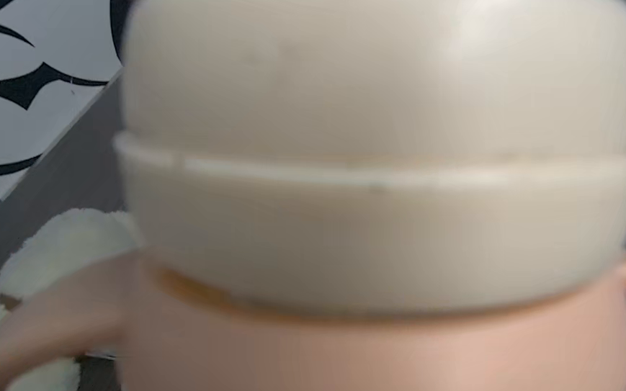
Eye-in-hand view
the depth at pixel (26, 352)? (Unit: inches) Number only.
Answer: 2.5
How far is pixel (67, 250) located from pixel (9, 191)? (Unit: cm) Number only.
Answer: 32.2
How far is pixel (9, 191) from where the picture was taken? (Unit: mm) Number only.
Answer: 637
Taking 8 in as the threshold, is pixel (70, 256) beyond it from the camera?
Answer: Yes
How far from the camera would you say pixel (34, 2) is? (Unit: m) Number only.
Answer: 0.662
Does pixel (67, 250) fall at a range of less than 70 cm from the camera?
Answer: Yes
